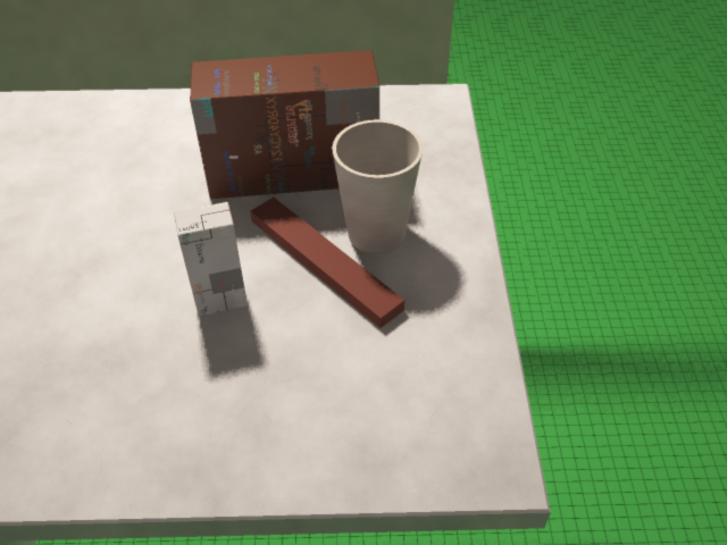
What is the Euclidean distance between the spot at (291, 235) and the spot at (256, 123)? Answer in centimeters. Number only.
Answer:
11
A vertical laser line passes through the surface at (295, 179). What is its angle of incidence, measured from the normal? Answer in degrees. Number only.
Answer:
90
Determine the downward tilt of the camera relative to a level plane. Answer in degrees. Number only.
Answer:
48
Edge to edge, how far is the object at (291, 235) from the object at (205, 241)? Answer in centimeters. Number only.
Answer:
5
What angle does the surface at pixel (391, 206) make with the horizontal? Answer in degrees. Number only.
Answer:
83
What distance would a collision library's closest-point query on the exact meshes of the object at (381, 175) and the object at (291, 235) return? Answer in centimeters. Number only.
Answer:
2
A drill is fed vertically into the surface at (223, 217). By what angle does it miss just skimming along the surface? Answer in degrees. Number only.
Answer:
90
